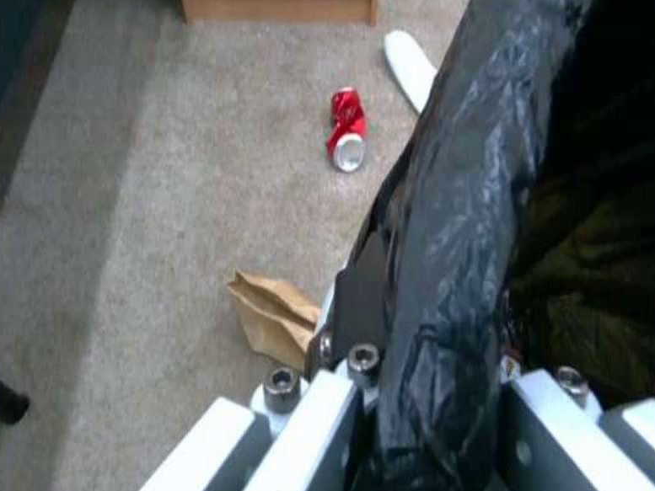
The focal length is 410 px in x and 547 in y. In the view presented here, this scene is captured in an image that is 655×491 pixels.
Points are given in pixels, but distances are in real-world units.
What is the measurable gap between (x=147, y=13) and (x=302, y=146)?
0.42 m

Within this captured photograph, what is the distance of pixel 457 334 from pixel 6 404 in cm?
58.3

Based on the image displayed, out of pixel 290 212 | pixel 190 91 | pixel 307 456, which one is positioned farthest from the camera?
pixel 190 91

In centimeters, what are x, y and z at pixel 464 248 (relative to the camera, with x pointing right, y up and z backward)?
(2.6, 0.0, -7.6)

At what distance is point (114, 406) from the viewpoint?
518 mm

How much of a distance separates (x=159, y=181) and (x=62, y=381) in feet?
0.85

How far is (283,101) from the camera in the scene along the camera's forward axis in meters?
0.77

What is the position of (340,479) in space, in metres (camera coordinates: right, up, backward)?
(0.003, -0.036, -0.084)

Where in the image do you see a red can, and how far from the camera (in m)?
(346,129), 0.693 m

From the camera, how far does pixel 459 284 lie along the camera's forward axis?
0.247 ft

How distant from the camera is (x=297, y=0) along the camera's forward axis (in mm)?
853

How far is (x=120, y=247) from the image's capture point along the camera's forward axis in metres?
0.62

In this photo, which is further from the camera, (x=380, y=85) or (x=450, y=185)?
(x=380, y=85)

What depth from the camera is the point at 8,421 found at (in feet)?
1.64

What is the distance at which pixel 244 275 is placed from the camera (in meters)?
0.54

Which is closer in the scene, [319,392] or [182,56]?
[319,392]

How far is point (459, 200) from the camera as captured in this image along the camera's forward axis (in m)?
0.08

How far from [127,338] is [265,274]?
0.625 feet
